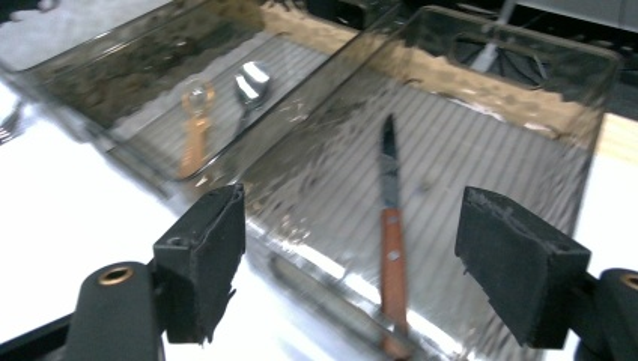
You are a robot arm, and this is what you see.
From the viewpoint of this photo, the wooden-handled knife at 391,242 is 220 millimeters away.
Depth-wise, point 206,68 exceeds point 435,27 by 51 millimeters.
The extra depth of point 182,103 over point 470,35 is 44 millimeters.
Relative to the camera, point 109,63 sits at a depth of 279 millimeters.
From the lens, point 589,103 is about 249 millimeters away.
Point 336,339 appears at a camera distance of 195 millimeters.
